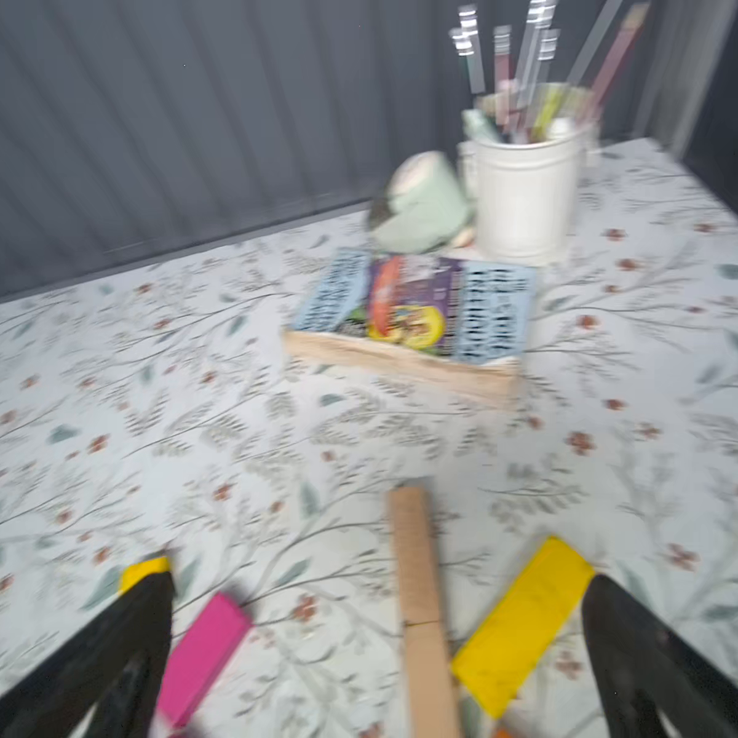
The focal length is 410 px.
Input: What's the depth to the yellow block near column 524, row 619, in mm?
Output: 224 millimetres
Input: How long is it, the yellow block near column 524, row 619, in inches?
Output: 3.6 inches
